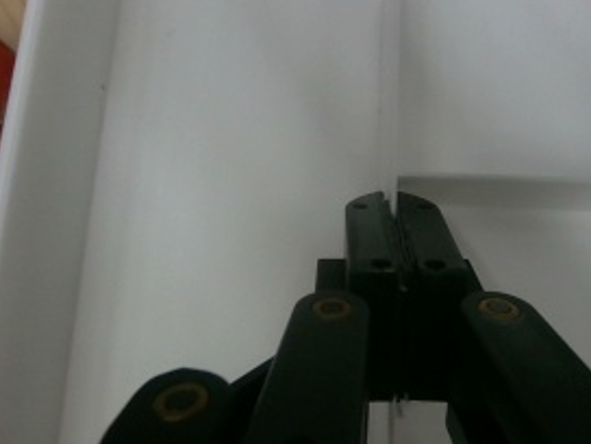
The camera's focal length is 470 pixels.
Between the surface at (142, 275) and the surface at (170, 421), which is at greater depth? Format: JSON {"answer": "surface at (142, 275)"}
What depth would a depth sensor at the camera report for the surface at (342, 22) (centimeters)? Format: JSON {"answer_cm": 18.6}
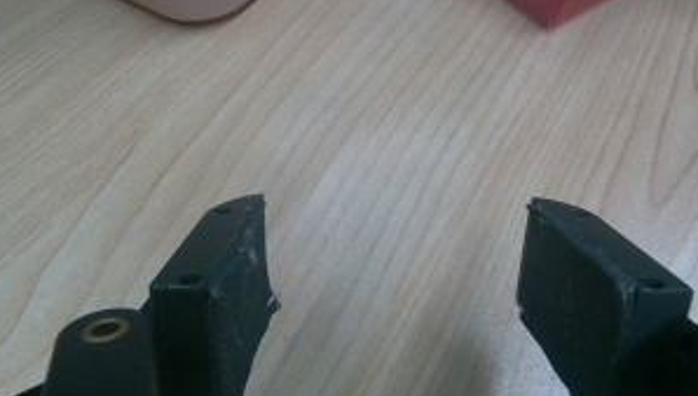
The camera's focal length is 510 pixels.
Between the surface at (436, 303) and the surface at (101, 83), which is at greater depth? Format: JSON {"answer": "surface at (101, 83)"}
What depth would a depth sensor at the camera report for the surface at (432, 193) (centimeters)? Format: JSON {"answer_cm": 14.1}
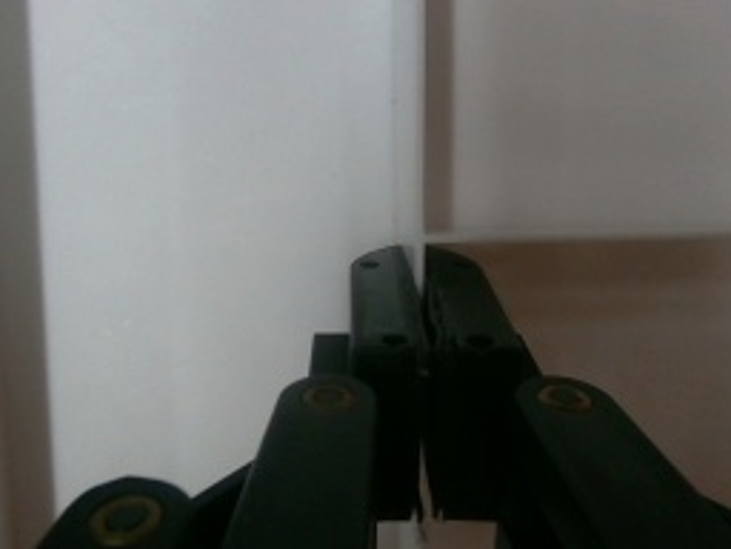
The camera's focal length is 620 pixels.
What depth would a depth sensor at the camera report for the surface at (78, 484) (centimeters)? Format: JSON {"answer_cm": 19.2}
